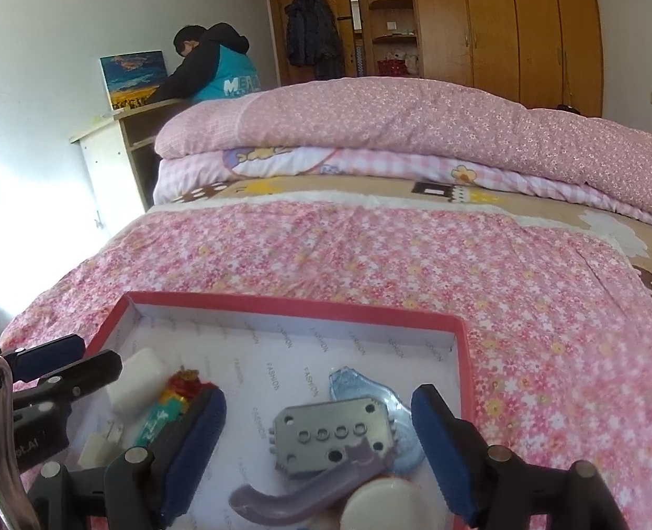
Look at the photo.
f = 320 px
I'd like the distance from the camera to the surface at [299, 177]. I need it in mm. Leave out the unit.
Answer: 675
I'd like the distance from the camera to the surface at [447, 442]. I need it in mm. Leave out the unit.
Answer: 75
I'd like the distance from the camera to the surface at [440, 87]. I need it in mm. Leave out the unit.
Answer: 610
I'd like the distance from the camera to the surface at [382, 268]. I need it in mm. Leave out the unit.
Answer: 339
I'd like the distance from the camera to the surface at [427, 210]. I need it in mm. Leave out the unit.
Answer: 447
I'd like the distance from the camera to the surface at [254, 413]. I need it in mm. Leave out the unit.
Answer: 186
